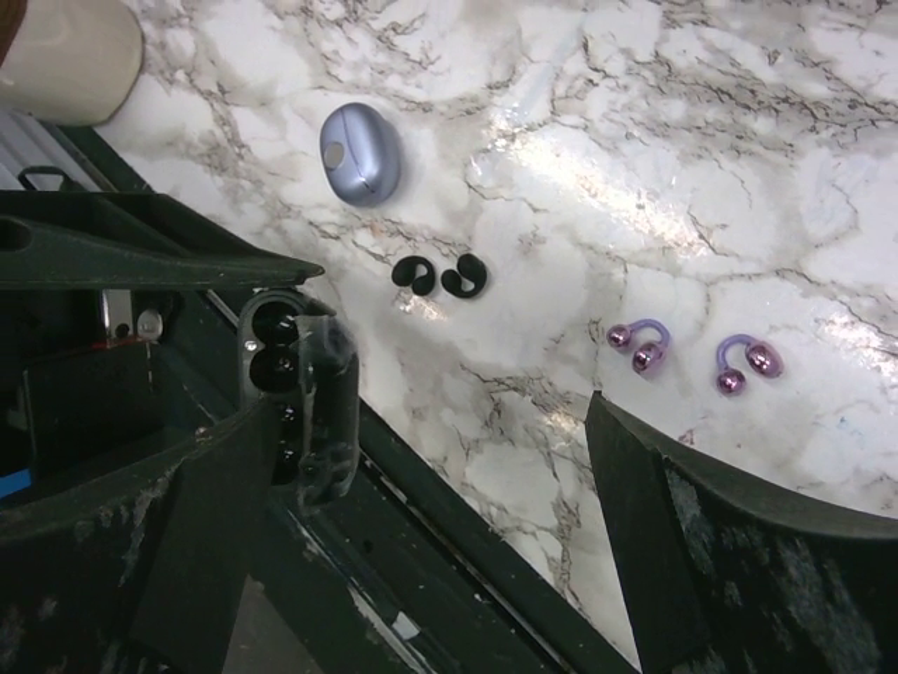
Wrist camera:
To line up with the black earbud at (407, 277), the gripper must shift left.
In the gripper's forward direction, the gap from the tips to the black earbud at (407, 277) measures 16.0 centimetres.
